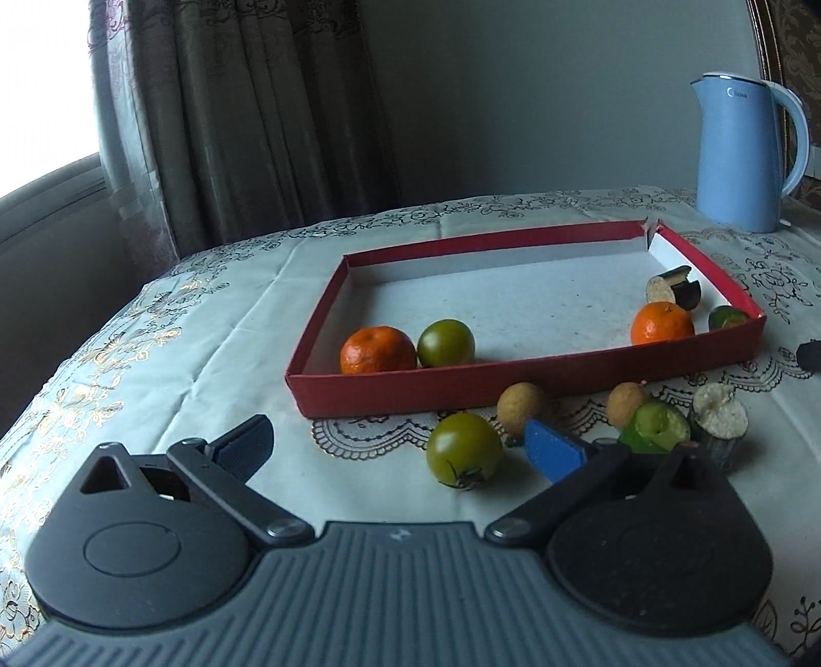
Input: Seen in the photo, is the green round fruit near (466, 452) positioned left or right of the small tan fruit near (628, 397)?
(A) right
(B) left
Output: (B)
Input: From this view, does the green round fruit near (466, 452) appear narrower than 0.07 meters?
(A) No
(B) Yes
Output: (B)
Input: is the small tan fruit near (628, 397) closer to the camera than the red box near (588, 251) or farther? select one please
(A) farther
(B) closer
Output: (B)
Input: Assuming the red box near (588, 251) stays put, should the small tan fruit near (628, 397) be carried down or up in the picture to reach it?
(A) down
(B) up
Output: (B)
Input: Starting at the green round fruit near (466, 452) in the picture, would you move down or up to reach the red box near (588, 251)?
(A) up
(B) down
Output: (A)
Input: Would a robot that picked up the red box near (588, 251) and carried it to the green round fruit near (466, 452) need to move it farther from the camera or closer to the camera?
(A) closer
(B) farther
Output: (A)
